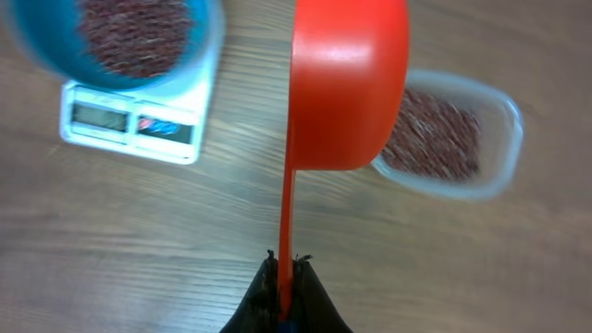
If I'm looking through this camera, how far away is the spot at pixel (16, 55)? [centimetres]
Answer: about 34.5 centimetres
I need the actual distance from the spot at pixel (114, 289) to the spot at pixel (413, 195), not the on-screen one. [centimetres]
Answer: about 39.8 centimetres
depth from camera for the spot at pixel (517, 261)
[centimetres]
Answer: about 40.5 centimetres
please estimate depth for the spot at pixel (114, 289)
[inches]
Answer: about 14.6 inches
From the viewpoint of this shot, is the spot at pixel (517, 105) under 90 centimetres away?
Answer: yes
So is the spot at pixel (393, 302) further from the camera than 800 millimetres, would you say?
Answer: no
